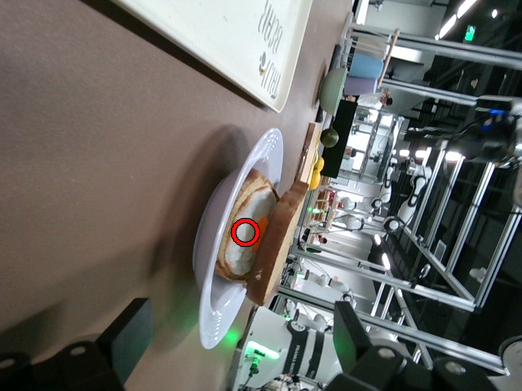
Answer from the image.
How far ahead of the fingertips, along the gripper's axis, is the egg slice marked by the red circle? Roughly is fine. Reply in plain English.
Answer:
Measured along the approach axis, the fingertips are short of the egg slice marked by the red circle by 13 cm.
